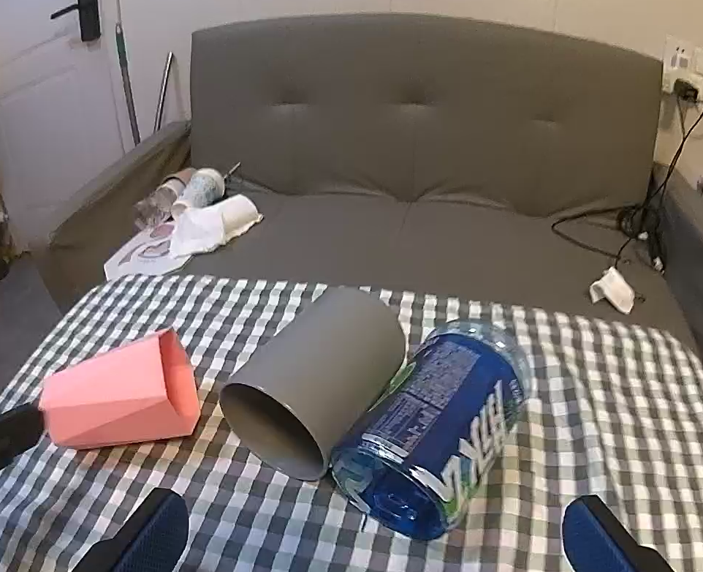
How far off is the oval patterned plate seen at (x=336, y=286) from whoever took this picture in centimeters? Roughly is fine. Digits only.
No oval patterned plate in view.
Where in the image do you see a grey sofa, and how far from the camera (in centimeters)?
(x=415, y=164), 102 cm
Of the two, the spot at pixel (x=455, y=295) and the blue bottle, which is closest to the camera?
blue bottle
